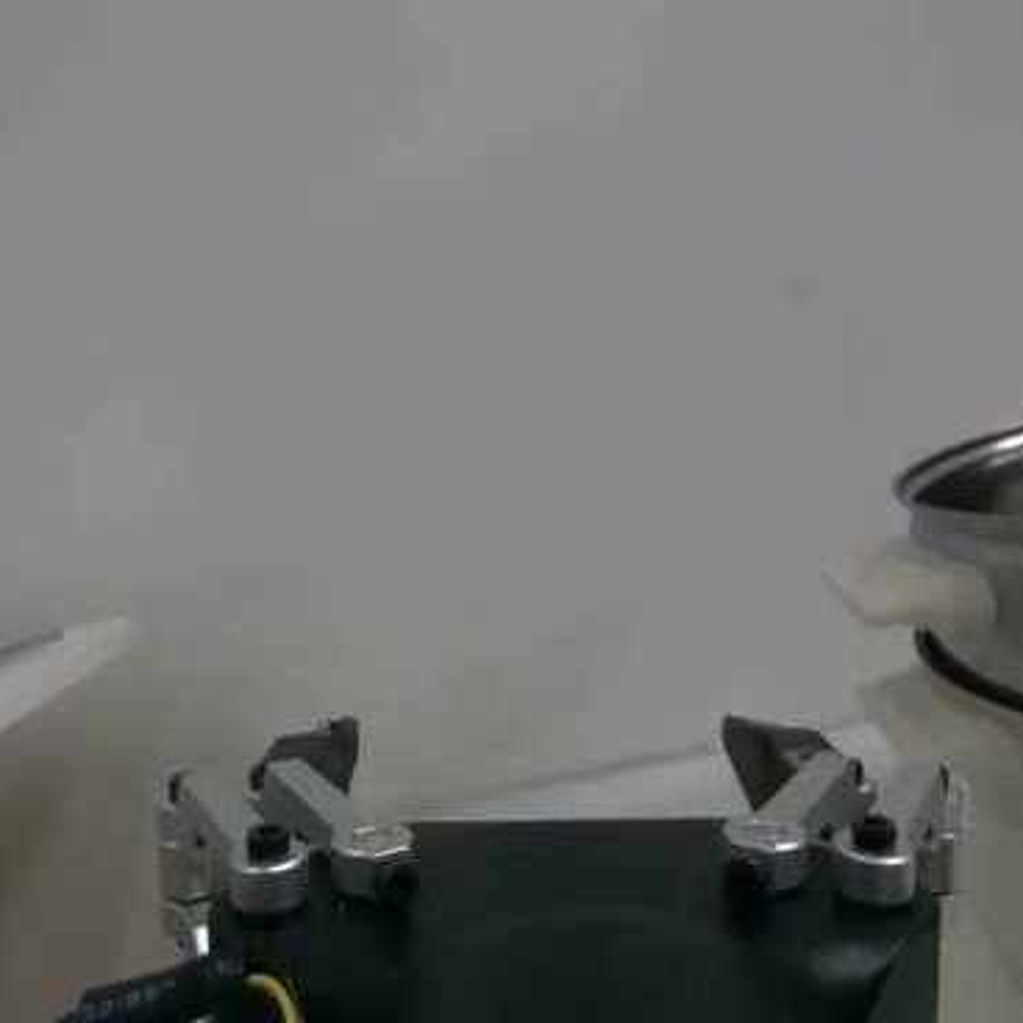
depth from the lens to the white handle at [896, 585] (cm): 34.1
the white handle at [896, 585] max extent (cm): 6.5
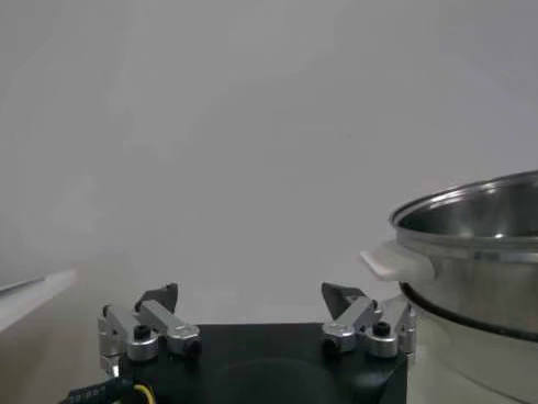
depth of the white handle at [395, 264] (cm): 31.1
